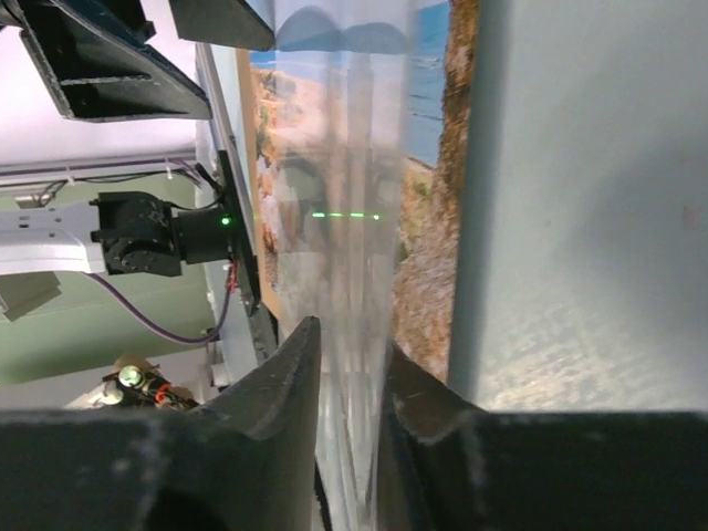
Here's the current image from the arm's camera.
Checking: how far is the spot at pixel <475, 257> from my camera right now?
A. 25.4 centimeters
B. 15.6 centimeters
B. 15.6 centimeters
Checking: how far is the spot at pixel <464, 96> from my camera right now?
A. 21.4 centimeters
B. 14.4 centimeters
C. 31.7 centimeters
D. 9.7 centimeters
B. 14.4 centimeters
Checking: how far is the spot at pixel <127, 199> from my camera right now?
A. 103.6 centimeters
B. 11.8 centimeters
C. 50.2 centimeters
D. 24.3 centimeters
C. 50.2 centimeters
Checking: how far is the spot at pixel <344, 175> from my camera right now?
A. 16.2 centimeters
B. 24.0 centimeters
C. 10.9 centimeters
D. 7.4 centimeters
B. 24.0 centimeters
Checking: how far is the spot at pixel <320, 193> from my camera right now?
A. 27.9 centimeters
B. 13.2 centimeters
A. 27.9 centimeters
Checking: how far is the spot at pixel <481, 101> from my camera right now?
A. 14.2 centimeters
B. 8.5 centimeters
A. 14.2 centimeters
